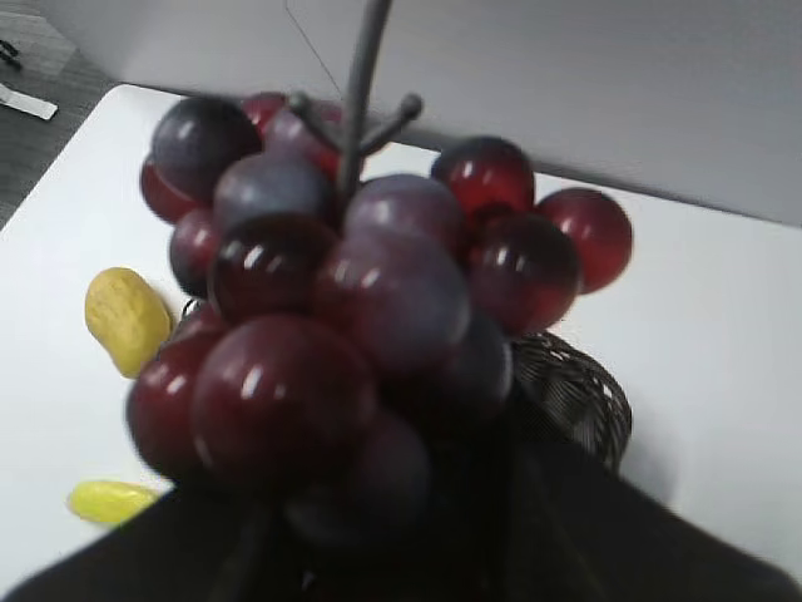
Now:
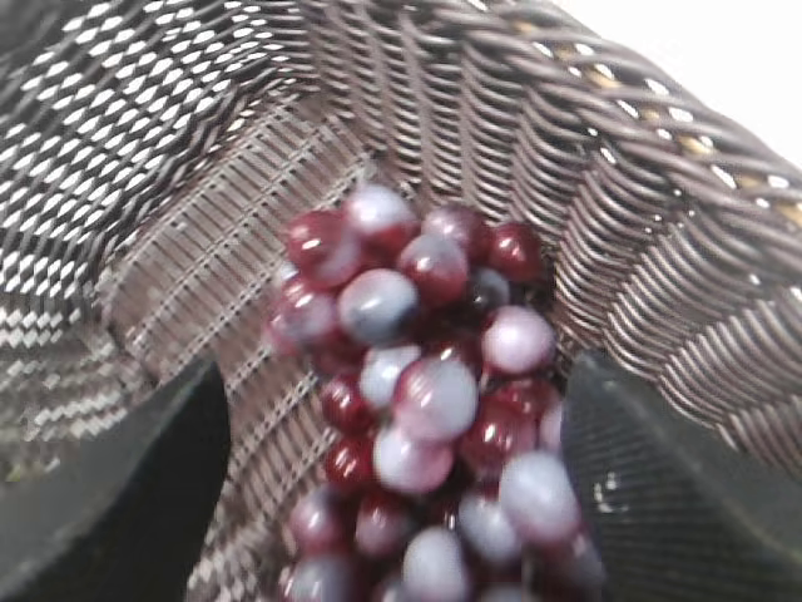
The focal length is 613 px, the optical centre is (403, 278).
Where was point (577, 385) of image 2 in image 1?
on the gripper
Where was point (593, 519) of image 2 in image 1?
on the gripper
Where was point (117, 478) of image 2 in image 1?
on the gripper
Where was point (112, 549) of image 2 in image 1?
on the gripper
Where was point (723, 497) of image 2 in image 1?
on the gripper
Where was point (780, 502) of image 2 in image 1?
on the gripper
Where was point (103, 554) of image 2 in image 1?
on the gripper
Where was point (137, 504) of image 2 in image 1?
on the gripper
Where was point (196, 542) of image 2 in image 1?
on the gripper
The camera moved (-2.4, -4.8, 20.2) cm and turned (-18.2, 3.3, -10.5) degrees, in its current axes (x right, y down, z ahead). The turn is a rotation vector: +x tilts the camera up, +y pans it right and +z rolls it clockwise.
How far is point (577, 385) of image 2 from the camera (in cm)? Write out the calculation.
Match in image 1: it moves with the camera, so can't triangulate
Estimated depth ≈ 11.2 cm
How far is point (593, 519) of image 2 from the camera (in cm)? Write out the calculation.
Match in image 1: it moves with the camera, so can't triangulate
Estimated depth ≈ 10.7 cm
